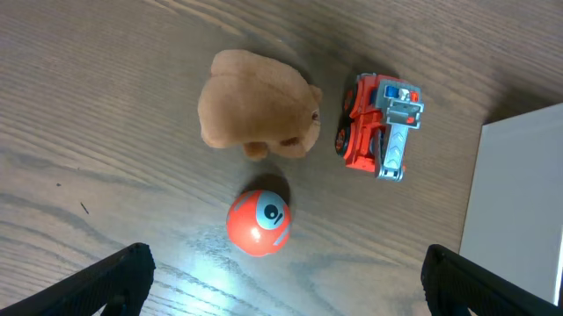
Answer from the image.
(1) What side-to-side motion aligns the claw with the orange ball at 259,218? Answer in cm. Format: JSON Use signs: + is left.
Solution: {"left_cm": 1.9}
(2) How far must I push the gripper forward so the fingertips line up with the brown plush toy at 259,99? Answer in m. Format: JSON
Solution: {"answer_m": 0.140}
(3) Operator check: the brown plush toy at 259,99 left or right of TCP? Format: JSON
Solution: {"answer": "left"}
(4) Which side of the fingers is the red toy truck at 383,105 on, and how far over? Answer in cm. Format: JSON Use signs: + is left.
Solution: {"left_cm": -8.4}
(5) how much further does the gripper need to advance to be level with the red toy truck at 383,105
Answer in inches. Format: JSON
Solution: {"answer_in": 6.3}
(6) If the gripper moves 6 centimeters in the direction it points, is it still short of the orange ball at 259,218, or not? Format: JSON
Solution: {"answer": true}
